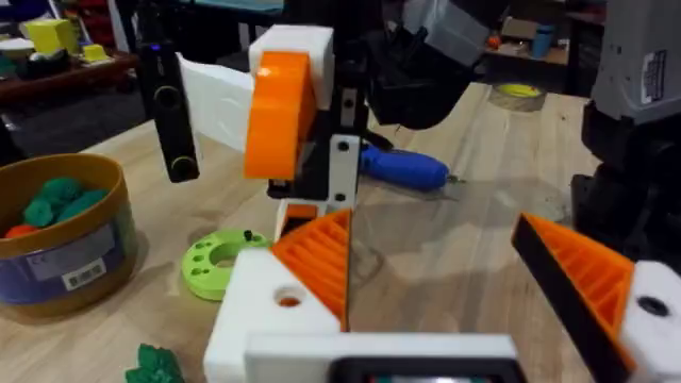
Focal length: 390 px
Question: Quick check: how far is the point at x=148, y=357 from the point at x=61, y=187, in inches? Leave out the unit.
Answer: 7.9

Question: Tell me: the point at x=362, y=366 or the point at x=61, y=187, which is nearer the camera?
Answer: point at x=362, y=366

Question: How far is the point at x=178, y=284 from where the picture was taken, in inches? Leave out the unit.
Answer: 14.9

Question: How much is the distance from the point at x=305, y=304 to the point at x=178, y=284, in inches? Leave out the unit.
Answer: 11.3

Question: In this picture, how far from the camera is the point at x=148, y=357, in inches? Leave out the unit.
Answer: 11.1

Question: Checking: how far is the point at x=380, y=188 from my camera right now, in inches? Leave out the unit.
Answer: 20.8

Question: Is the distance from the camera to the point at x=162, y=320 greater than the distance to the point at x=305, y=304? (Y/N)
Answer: Y

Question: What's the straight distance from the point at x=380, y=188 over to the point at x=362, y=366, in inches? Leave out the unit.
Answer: 16.6

